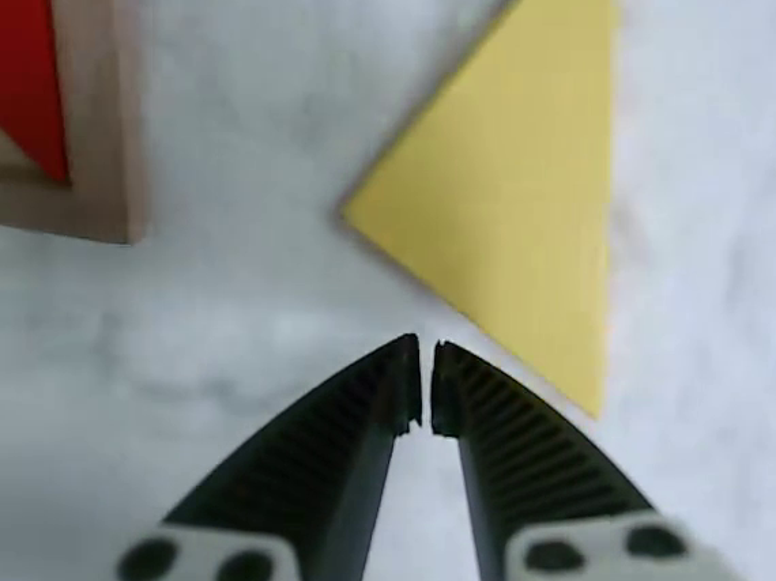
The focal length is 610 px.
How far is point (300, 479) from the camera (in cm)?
9.0
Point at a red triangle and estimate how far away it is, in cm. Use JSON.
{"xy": [31, 114], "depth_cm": 10.3}
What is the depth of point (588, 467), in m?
0.092
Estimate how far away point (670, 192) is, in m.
0.114
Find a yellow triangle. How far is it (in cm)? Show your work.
Pixel: (485, 199)
Opposite edges: (373, 172), (607, 178)
Apparent size = sqrt((607 - 373)^2 + (178 - 172)^2) = 234 px
True size: about 4.3 cm
Distance = focal length * true size / apparent size = 610 * 4.3 / 234 = 11.2 cm
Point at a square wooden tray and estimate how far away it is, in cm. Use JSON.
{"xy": [101, 206], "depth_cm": 10.9}
